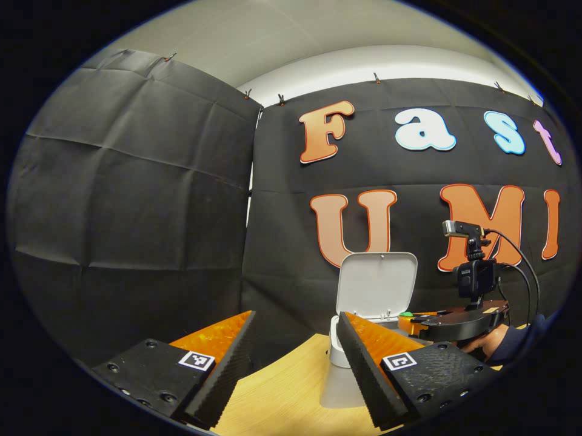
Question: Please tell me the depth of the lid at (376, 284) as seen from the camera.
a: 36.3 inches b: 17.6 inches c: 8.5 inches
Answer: b

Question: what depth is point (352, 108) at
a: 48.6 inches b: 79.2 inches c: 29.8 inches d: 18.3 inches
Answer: c

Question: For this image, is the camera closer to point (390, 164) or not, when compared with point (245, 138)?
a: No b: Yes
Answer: b

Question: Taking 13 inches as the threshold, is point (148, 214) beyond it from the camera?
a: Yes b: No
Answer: a

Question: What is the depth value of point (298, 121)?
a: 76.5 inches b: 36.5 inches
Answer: b

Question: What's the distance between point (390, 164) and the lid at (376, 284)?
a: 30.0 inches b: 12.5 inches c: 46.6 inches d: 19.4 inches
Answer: d

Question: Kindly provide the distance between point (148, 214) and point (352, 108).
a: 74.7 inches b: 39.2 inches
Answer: b

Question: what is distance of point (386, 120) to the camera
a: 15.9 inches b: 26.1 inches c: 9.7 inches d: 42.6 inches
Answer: b

